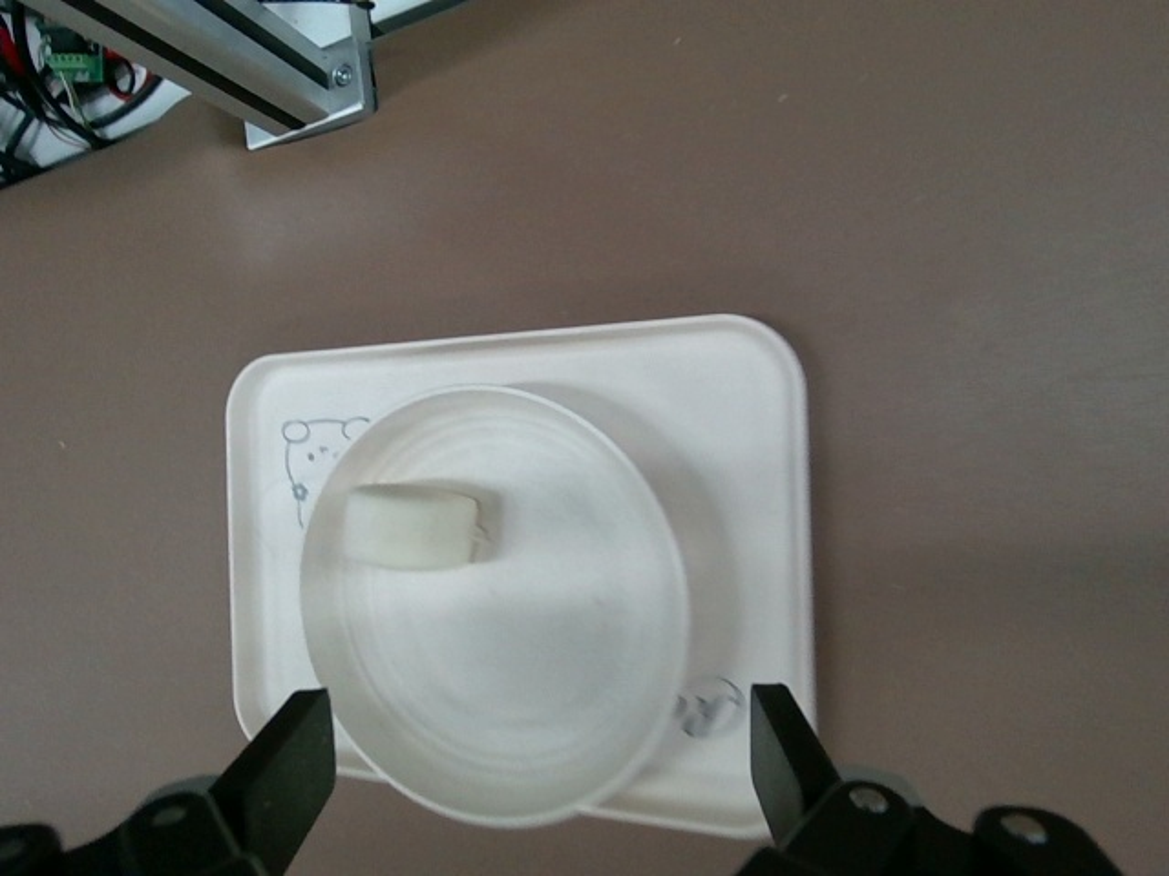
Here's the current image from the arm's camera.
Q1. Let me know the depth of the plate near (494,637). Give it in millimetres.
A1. 342 mm.

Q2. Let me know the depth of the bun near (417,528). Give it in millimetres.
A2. 323 mm.

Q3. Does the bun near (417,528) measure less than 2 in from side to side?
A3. Yes.

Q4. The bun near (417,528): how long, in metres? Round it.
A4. 0.06 m.

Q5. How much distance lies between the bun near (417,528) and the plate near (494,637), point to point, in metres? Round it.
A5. 0.07 m.

